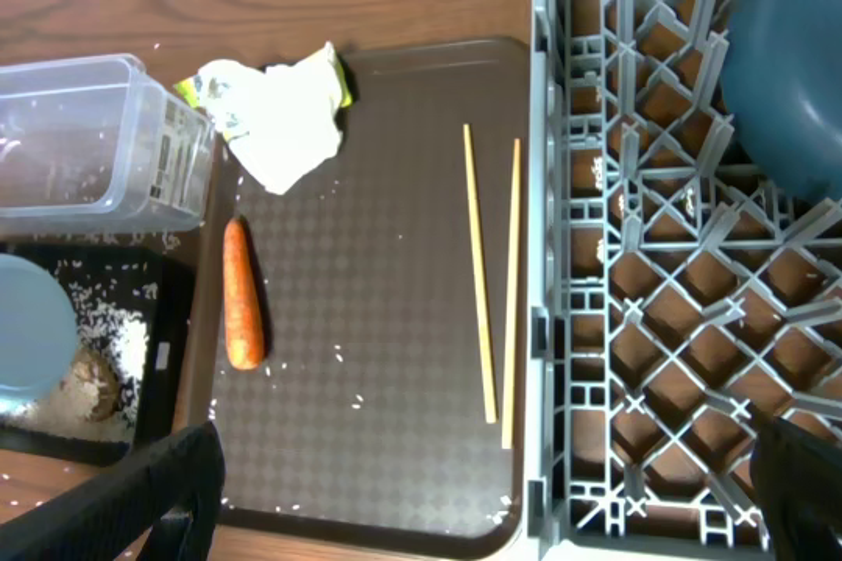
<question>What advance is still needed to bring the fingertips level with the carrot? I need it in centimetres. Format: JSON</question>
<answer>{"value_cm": 29.1}</answer>
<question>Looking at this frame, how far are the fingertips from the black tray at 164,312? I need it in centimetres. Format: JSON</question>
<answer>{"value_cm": 44.1}</answer>
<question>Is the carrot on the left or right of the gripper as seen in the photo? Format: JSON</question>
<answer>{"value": "left"}</answer>
